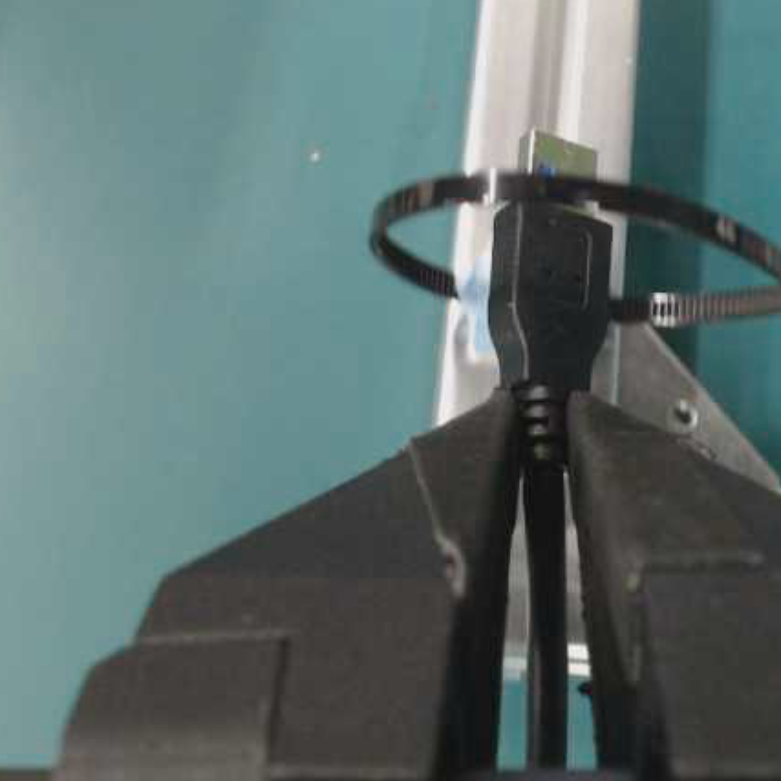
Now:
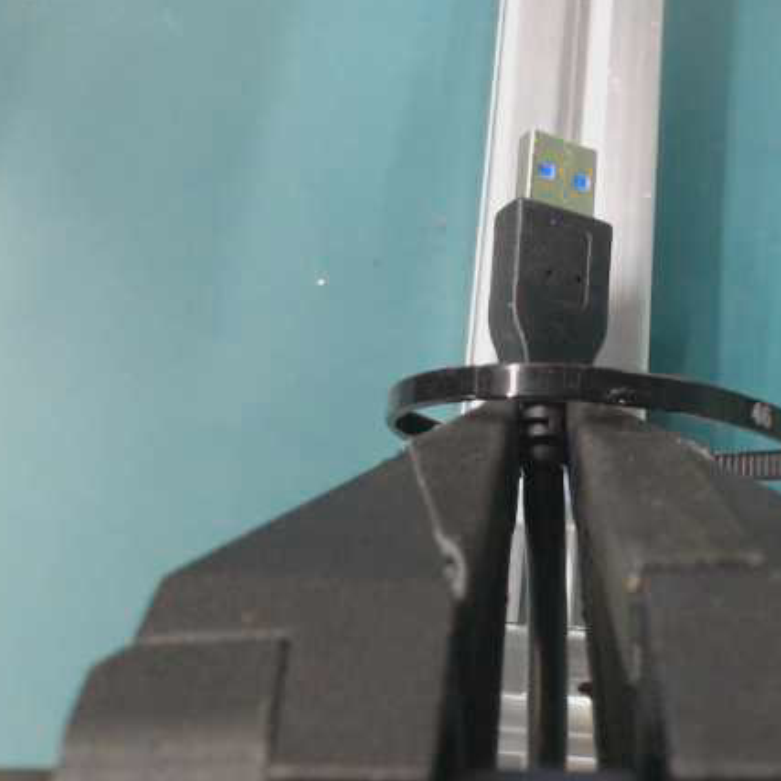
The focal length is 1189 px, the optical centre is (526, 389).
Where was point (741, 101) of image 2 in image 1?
out of view
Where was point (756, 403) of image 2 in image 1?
[721, 221]
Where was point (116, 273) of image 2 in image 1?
[119, 147]
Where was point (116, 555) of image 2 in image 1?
[119, 408]
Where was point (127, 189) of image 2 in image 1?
[129, 68]
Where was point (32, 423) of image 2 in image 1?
[39, 286]
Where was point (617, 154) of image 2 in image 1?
[600, 24]
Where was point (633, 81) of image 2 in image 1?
out of view
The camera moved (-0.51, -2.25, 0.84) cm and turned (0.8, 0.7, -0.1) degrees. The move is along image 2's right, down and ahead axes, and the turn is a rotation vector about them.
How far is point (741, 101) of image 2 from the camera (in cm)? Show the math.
Match in image 1: out of view, so can't triangulate
Depth ≈ 25.7 cm
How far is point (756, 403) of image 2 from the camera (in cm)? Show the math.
Match in image 1: (721, 221)
Lens distortion: small
Corrected for the turn = (721, 221) rotated by (-0.8, -0.7, 0.1) degrees = (706, 239)
Shift in y = 239 − 403 = -164 px
Pixels from centre = 239 − 389 = -150 px
Depth = (focal length × move down − pixels from centre × move ahead) / shift = (1189 × (-2.25) − (-150) × 0.84) / (-164) = (-2675.25 − (-126)) / (-164) = -2549.25 / (-164) = 15.5 cm
